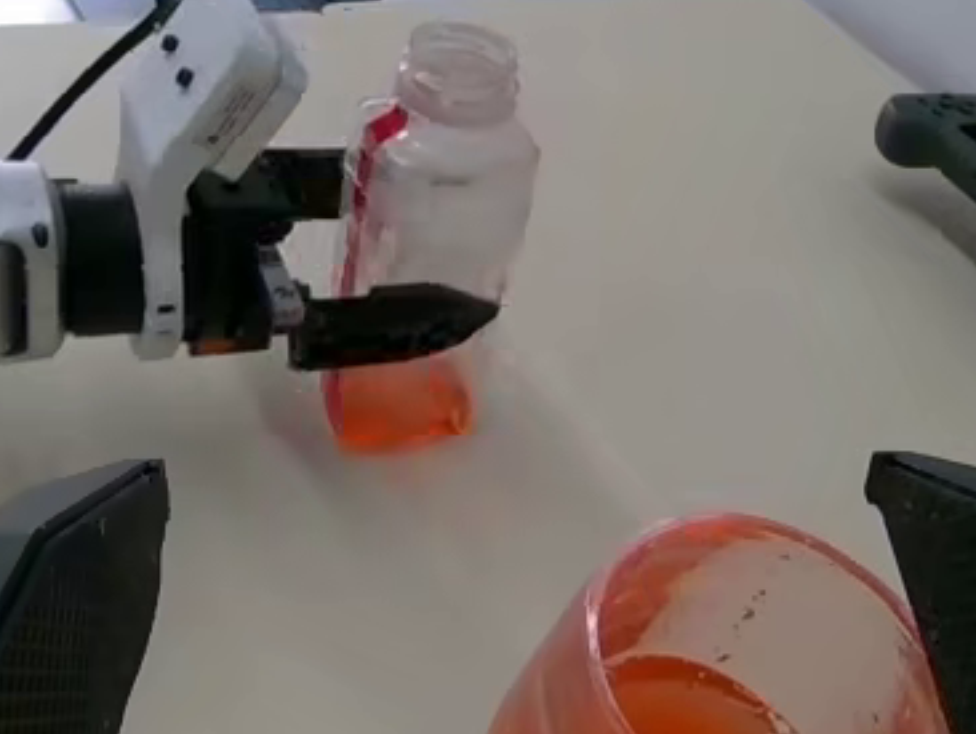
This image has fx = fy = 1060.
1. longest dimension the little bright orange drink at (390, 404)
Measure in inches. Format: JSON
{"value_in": 2.2}
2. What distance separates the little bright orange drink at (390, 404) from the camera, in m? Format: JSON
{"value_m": 0.397}
